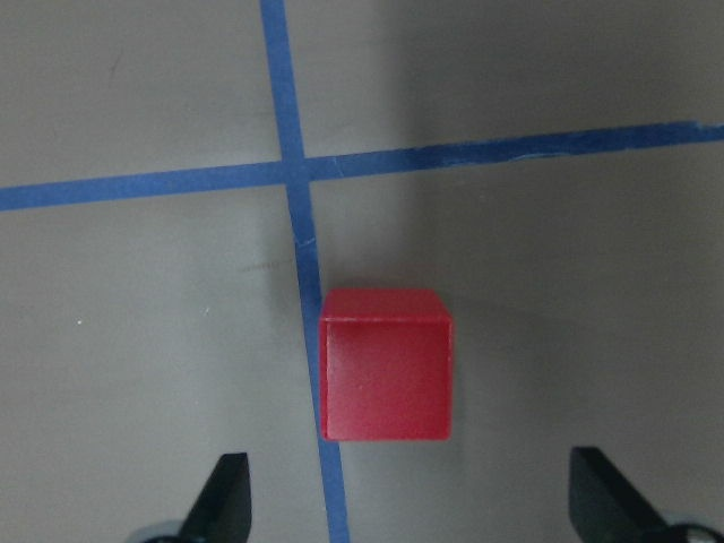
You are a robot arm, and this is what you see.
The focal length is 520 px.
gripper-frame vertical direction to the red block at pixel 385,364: Up.
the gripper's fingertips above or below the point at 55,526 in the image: Above.
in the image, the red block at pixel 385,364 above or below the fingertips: Above.
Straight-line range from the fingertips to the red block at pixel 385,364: 1.3 in.
